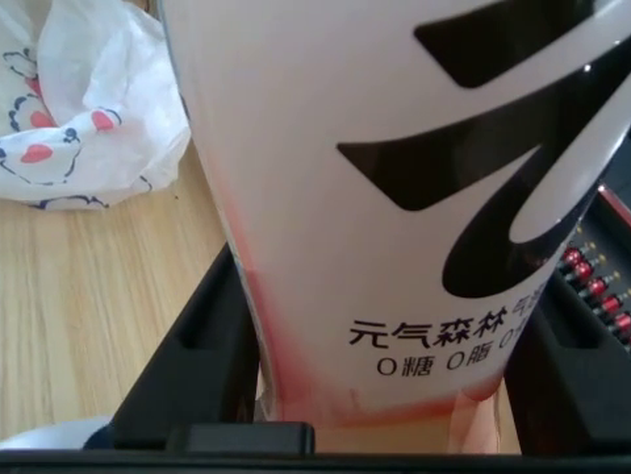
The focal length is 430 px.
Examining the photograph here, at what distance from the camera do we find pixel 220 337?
81mm

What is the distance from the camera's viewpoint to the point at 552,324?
0.083 meters

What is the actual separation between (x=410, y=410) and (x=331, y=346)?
24 mm

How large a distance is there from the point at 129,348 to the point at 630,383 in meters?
0.219

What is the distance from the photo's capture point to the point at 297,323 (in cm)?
7.0

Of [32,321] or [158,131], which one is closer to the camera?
[32,321]

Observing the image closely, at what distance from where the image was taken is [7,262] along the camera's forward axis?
0.198 meters

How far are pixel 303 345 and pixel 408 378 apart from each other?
19mm

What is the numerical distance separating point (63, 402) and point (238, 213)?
16.6cm

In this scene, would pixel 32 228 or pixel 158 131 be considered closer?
pixel 32 228

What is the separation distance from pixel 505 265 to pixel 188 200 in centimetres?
34.3

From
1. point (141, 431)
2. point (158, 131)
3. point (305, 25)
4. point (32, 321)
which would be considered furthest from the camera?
point (158, 131)

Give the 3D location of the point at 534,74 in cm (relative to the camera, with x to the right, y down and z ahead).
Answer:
(2.3, -1.7, 4.4)

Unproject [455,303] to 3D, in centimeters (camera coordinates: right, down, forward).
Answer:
(2.1, 1.0, 6.4)

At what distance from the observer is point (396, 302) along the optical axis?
0.063m

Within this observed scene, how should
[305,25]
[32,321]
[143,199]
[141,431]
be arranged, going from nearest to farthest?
[305,25] < [141,431] < [32,321] < [143,199]

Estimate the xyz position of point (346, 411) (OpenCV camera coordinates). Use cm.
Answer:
(0.6, 3.3, 8.3)

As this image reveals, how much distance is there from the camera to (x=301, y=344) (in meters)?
0.073

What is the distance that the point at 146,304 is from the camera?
0.256 m

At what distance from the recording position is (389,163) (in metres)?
0.050

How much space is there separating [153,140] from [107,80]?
0.085m

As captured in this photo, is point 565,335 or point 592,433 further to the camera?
point 565,335

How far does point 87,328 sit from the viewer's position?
21.3cm
